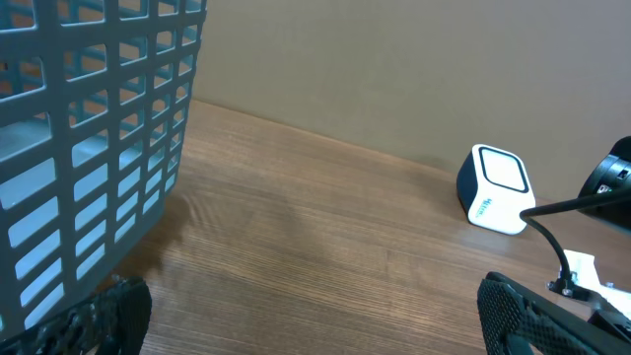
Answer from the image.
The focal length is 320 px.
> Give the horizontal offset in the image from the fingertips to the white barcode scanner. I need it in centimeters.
25.6 to the right
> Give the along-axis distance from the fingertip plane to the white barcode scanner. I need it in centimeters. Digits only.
32.8
